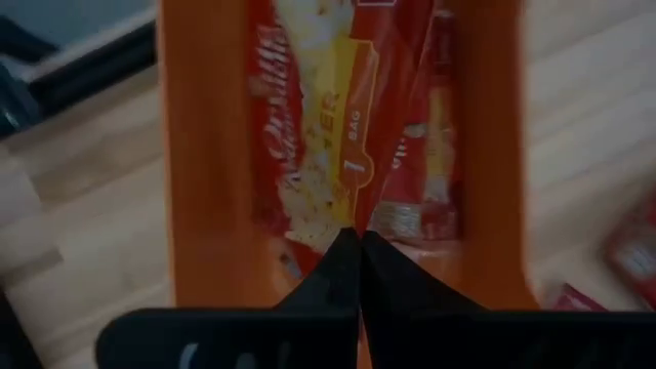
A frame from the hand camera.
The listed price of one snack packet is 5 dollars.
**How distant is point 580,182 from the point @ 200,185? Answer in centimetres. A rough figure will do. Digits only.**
27

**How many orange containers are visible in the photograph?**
There is one orange container.

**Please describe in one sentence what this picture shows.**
A dark gripper is positioned over an orange container holding red and yellow printed packets, on a pale surface with a wood-like grain.

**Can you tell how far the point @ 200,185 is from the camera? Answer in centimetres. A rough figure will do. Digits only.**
17

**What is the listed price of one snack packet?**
5 dollars

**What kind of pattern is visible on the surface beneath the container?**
The surface has a pale, wood-like grain.

